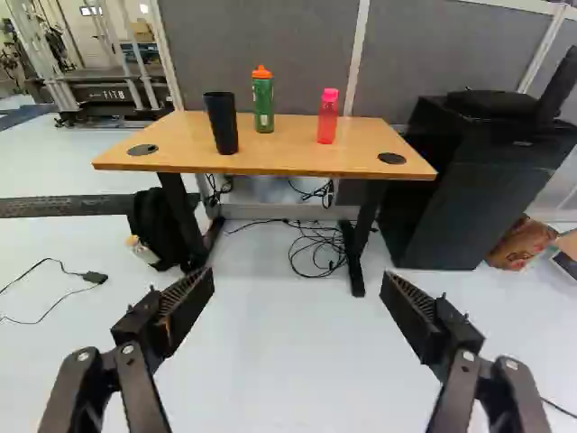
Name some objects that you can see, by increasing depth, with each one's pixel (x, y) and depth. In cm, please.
1. black cup: [221, 105]; 61.1 cm
2. pink bottle: [328, 110]; 73.4 cm
3. green bottle: [262, 84]; 76.4 cm
4. black cabinet: [489, 170]; 83.0 cm
5. black backpack: [151, 218]; 98.9 cm
6. brown paper bag: [527, 236]; 107.9 cm
7. black power adapter: [93, 277]; 113.0 cm
8. cardboard box: [141, 30]; 439.1 cm

